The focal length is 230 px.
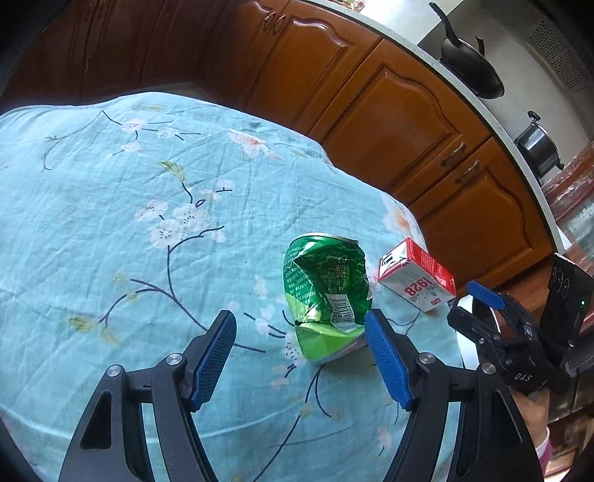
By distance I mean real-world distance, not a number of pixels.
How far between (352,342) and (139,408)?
107 millimetres

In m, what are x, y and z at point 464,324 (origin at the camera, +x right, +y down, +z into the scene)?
(0.114, 0.050, 0.124)

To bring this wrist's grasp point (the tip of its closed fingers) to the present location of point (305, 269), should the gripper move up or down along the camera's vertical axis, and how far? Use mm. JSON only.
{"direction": "up", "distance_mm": 26}

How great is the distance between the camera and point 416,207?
672 millimetres

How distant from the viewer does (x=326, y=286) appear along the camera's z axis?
5.02 inches

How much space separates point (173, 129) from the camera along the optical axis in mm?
174

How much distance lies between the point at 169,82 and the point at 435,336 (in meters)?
1.486

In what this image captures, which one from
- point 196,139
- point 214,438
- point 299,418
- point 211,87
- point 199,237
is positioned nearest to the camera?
point 214,438

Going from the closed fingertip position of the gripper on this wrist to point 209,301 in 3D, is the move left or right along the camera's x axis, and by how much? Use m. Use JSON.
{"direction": "left", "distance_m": 0.054}

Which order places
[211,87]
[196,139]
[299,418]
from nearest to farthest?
[299,418] < [196,139] < [211,87]

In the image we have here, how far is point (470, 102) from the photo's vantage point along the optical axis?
1.297 ft

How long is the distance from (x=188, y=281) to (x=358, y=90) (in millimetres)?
748

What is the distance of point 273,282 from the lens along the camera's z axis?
15.6 centimetres

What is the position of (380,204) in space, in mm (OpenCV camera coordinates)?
(103, -63, 280)

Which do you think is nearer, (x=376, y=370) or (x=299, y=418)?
(x=299, y=418)

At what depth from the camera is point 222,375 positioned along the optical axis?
11.0 cm

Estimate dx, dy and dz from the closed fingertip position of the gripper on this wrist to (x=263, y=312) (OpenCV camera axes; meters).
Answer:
(-0.023, 0.003, 0.011)

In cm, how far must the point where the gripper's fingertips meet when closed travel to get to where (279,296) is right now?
2.7

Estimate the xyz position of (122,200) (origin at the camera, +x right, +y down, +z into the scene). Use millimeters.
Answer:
(-126, -37, 123)

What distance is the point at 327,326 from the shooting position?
0.390ft

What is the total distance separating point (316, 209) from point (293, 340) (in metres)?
0.124

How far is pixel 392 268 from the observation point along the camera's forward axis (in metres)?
0.190

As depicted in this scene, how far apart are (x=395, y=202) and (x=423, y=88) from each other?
478 mm

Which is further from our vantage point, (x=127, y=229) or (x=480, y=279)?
(x=480, y=279)

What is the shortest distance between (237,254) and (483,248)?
766 mm

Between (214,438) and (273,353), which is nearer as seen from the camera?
(214,438)

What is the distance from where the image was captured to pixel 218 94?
0.906 metres
